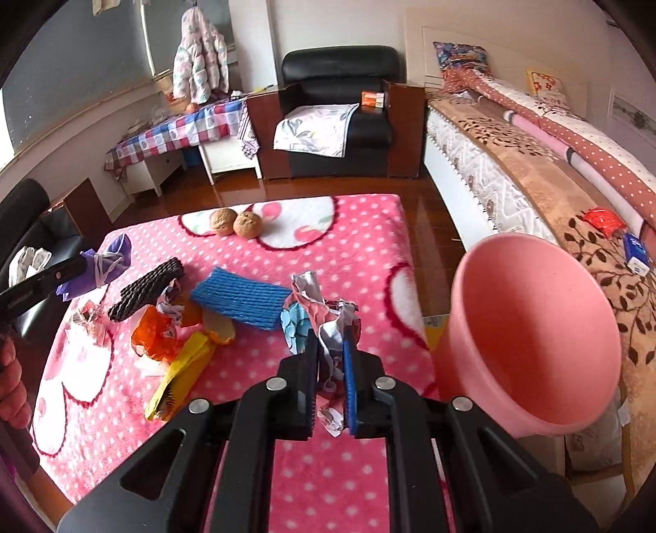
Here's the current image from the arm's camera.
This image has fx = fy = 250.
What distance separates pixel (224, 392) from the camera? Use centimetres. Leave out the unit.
18.3
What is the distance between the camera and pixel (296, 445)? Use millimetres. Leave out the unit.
152
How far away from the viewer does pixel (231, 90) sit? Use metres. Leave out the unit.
1.374
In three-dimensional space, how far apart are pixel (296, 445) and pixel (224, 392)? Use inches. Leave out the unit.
3.0
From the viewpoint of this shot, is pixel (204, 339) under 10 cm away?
no
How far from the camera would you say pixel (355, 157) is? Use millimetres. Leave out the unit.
1266
